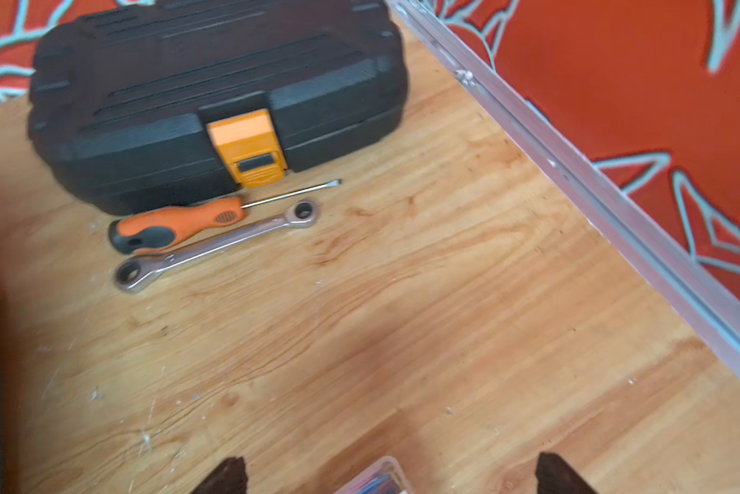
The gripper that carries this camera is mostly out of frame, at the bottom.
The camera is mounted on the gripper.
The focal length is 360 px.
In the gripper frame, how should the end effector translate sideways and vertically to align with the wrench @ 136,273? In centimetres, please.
To line the gripper up with the wrench @ 136,273 in its own frame, it should move 17.1 cm left and 2.1 cm down.
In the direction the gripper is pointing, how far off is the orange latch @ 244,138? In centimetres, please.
Roughly 17.7 cm ahead of the tips.
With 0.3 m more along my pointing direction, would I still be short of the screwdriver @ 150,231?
No.
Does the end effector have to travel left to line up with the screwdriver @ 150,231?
Yes.
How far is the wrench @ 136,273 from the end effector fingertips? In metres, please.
It measures 0.227 m.
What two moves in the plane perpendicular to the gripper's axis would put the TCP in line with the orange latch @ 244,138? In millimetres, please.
The alignment correction needed for the orange latch @ 244,138 in the tool frame is 97 mm left and 54 mm up.
